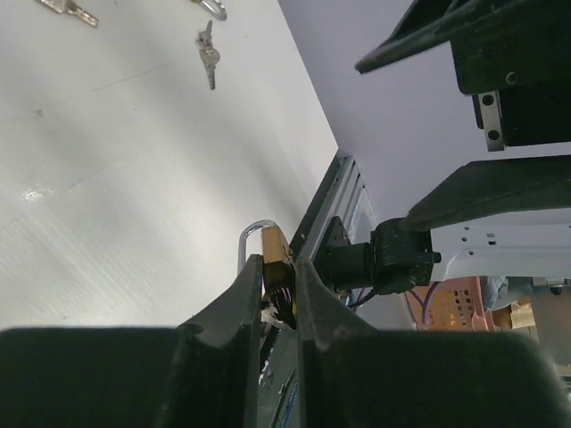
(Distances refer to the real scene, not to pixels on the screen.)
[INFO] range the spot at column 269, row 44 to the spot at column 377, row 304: 504 mm
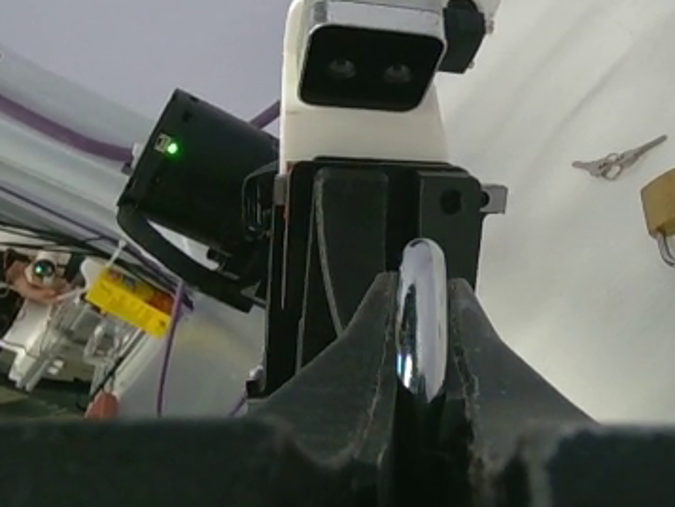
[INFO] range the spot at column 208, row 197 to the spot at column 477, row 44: 136 mm
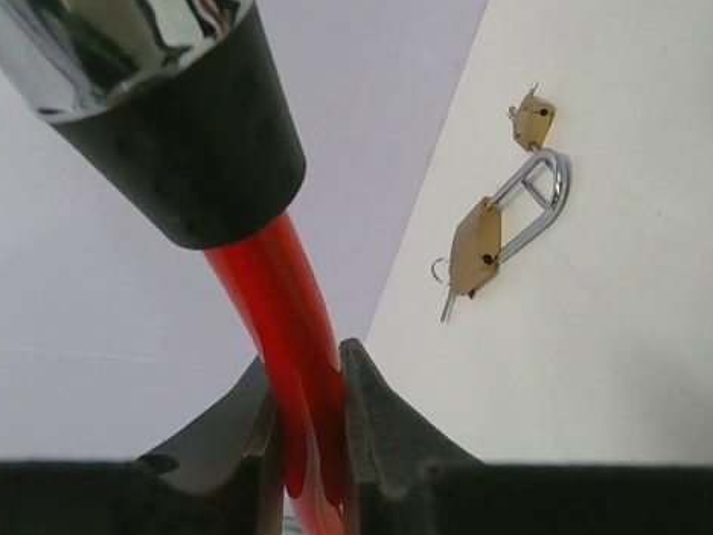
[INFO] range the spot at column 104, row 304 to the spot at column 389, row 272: 316 mm
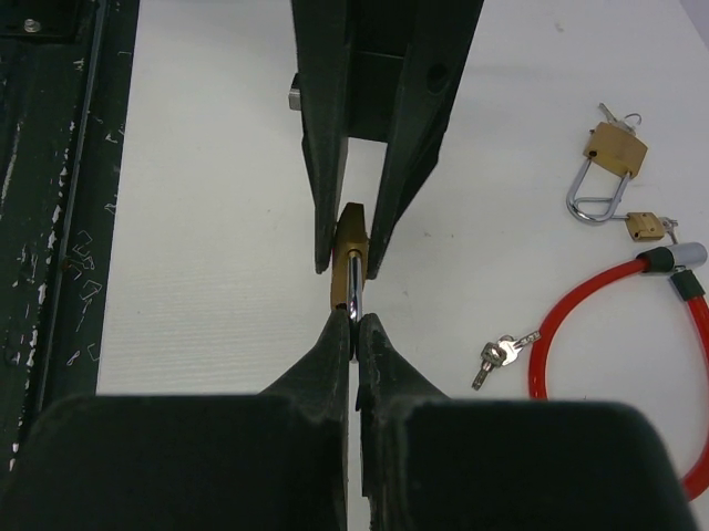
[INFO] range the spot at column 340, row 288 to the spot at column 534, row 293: 273 mm
